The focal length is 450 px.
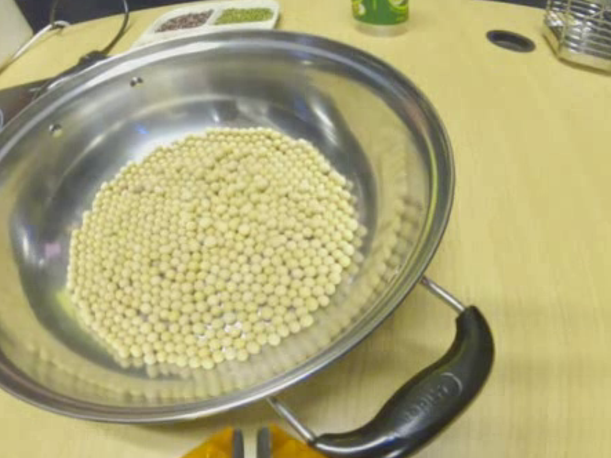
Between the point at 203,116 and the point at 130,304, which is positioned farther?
the point at 203,116

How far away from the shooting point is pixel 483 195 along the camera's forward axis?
0.900 ft

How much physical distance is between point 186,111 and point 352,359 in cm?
20.8

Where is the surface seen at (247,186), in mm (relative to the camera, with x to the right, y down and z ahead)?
(-34, -29, 259)

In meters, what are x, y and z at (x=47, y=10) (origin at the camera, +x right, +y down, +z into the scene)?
(-0.446, -0.472, 0.614)

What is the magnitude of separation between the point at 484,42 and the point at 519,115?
0.503ft

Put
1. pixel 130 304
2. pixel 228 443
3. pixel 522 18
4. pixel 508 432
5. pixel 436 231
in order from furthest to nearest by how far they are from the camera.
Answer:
pixel 522 18 > pixel 130 304 > pixel 508 432 > pixel 436 231 > pixel 228 443

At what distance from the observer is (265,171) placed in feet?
0.865

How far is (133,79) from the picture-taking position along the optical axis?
0.271 meters

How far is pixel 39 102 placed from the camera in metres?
0.247

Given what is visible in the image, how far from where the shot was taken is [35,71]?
477mm

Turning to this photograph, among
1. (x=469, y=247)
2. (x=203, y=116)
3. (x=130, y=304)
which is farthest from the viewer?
(x=203, y=116)

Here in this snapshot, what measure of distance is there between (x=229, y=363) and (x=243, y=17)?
44.5 cm

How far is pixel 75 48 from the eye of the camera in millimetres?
506

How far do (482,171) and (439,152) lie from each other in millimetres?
121

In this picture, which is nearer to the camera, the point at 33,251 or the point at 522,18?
the point at 33,251

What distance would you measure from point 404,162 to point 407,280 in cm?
8.8

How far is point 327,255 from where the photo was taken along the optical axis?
228mm

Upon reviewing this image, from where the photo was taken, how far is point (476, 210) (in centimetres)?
26.7

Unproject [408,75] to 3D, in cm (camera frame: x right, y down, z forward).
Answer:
(9.8, -16.0, 37.8)

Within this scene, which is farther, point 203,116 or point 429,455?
point 203,116

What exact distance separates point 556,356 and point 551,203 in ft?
0.390

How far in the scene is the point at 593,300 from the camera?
21.7 centimetres
